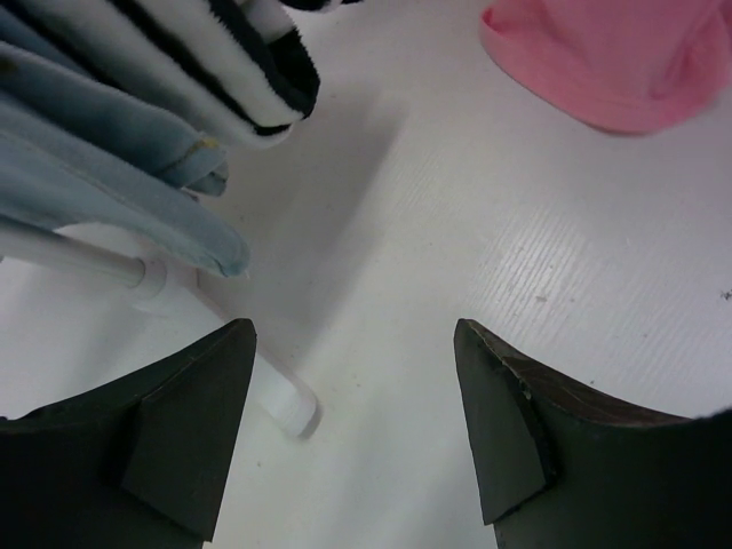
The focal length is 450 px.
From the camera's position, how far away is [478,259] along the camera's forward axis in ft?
1.057

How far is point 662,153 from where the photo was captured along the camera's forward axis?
29.7 cm

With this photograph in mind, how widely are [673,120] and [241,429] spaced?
38.5 centimetres

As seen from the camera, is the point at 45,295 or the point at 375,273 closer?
the point at 375,273

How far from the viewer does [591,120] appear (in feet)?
1.033

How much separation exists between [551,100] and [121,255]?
0.345 m

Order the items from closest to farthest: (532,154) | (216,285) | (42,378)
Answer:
(532,154) < (216,285) < (42,378)

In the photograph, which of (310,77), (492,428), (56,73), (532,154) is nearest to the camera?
(492,428)

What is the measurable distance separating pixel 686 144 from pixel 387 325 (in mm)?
237

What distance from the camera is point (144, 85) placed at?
0.551 ft

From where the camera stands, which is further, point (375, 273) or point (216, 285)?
point (216, 285)

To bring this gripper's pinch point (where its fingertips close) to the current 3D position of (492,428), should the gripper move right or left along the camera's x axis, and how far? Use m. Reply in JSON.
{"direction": "right", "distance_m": 0.035}

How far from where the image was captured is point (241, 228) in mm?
390

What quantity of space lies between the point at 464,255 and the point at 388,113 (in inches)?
5.41

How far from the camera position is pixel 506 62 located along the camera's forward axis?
1.129ft

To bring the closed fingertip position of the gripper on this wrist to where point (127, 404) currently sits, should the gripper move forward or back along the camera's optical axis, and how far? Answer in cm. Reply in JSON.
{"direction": "back", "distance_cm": 7.2}

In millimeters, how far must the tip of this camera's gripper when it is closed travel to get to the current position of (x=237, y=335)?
37

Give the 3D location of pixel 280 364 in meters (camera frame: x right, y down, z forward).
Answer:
(-0.069, 0.065, 0.349)

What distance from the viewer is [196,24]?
15.2 centimetres

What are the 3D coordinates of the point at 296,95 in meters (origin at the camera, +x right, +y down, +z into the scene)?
(-0.031, -0.079, 0.189)

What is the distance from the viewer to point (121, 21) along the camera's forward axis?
14.6cm

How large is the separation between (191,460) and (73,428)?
43mm

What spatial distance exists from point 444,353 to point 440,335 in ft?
0.043

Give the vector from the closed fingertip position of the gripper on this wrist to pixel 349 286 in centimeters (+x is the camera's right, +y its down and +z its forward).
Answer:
(-0.9, -1.2, 19.9)

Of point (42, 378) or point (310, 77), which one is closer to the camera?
point (310, 77)

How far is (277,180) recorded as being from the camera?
38.8 cm

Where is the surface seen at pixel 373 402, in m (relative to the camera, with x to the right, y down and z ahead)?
(0.003, 0.088, 0.326)
